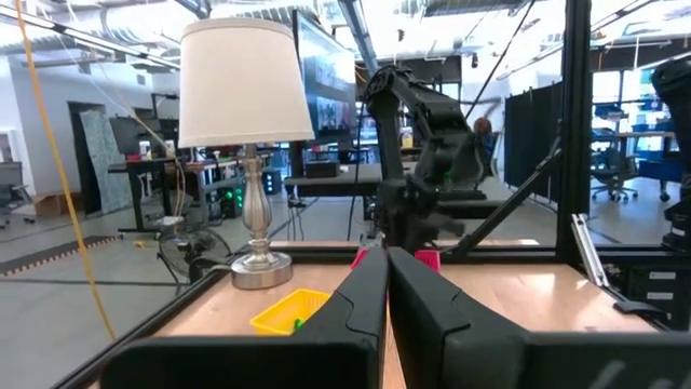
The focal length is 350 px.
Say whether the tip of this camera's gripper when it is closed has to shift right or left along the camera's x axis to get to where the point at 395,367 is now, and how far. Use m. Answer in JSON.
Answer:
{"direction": "right", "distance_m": 0.049}

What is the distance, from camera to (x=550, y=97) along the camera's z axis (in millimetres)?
3649

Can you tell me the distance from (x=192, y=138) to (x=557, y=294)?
682 millimetres

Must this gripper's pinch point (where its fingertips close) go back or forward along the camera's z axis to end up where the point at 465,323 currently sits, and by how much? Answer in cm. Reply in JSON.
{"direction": "back", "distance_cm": 4.9}

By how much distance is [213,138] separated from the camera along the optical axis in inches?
22.81

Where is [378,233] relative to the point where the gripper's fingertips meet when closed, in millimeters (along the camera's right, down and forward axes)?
(68, 75, 805)

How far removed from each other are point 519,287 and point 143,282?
10.118 ft

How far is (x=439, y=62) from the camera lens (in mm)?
5215

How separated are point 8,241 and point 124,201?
130.3 cm

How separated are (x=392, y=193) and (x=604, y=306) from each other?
383 millimetres

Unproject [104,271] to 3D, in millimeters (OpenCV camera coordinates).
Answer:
(-2234, 675, 3169)

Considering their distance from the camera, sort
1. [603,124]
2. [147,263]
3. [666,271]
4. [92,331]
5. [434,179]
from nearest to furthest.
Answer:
[434,179] → [666,271] → [92,331] → [147,263] → [603,124]

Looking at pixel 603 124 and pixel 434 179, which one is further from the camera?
pixel 603 124

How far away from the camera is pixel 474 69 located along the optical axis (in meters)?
5.208

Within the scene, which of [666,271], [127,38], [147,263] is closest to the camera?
[666,271]

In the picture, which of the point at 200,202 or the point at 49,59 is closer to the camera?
the point at 200,202

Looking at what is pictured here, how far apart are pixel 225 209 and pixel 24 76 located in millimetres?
3238

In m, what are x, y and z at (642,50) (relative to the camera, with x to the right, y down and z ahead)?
(4.083, -2.046, 4.796)

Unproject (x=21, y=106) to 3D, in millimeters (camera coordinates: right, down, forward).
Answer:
(-4344, -1215, 4597)

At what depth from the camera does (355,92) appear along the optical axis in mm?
1802

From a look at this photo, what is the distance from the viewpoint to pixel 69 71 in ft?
15.575

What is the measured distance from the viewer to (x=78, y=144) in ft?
15.401

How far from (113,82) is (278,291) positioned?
571.4cm

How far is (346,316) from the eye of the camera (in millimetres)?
64

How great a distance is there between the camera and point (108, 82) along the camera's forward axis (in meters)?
5.083

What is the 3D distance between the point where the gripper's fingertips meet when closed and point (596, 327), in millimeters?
545
